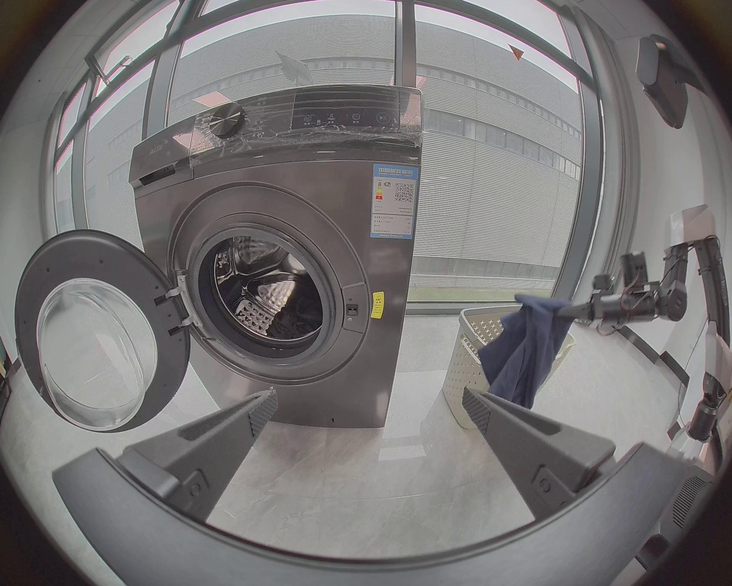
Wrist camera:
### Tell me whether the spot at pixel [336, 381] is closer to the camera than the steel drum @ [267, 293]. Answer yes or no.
Yes

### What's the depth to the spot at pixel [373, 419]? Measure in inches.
21.2 inches

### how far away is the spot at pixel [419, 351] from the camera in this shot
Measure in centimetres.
92.4 centimetres

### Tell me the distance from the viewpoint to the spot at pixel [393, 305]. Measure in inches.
14.1 inches

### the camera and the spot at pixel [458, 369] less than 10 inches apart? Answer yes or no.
No

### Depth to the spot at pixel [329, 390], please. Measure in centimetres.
46.6 centimetres

